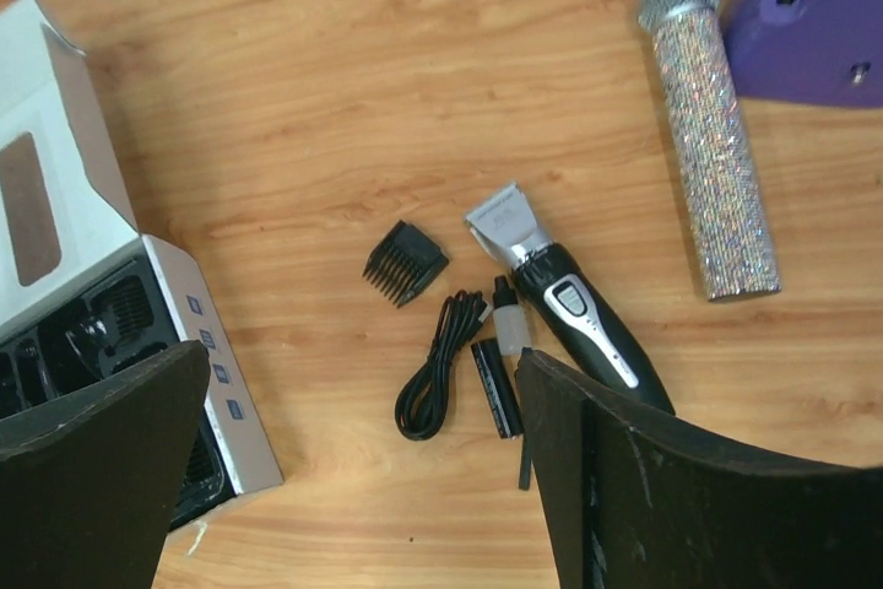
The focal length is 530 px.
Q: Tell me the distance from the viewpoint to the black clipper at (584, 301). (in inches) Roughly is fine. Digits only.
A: 13
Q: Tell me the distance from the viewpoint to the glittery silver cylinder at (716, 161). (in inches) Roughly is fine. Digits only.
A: 12
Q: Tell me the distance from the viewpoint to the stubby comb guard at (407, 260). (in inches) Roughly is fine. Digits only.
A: 15
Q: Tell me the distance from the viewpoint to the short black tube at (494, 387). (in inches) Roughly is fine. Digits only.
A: 14
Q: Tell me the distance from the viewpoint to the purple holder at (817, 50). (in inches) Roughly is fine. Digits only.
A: 12
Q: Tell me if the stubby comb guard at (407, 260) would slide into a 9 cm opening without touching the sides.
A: yes
